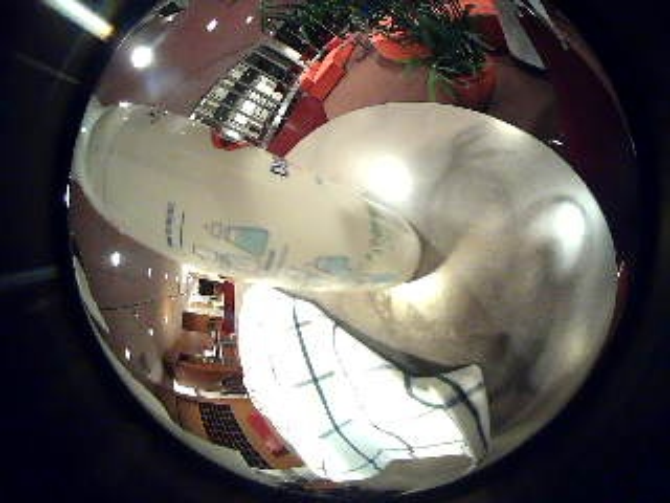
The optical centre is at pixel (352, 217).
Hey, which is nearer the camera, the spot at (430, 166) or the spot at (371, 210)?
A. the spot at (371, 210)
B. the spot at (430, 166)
A. the spot at (371, 210)
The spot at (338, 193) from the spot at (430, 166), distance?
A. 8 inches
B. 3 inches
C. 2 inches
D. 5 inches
B. 3 inches
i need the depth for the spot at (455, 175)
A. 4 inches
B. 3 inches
A. 4 inches
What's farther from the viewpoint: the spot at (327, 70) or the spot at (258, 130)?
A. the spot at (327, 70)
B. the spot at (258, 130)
B. the spot at (258, 130)
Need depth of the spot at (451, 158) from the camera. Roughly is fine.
4 inches
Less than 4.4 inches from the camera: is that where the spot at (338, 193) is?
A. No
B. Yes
B. Yes
